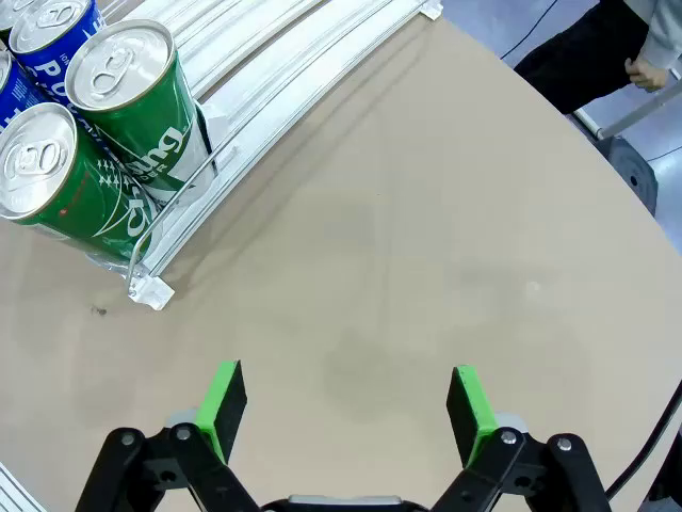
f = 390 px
Is point (164, 313) or the blue cans seen at (53, 38) the nearer one? -> Comparing point (164, 313) and the blue cans seen at (53, 38), the smaller distance from the camera belongs to the blue cans seen at (53, 38).
Which is closer to where the photo was taken from, point (254, 221) or the green cans seen at (133, 107)? -> Looking at point (254, 221) and the green cans seen at (133, 107), what sits nearer the lens is the green cans seen at (133, 107).
Could you estimate how far point (472, 337) is from the camera? -> The depth of point (472, 337) is 28.1 cm.
I want to know how far point (252, 180) is from the camera. -> Point (252, 180) is at a depth of 27.3 cm.
What's the camera depth reading for point (269, 283)? -> The depth of point (269, 283) is 26.5 cm.
What's the 3D distance the green cans seen at (133, 107) to the blue cans seen at (53, 38)? -> The Euclidean distance from the green cans seen at (133, 107) to the blue cans seen at (53, 38) measures 7.1 cm.
I'd like the distance from the camera to point (379, 381). -> Along the camera's viewing axis, point (379, 381) is 26.7 cm out.
In this picture, how far from the camera is point (475, 232)? -> Along the camera's viewing axis, point (475, 232) is 29.4 cm out.
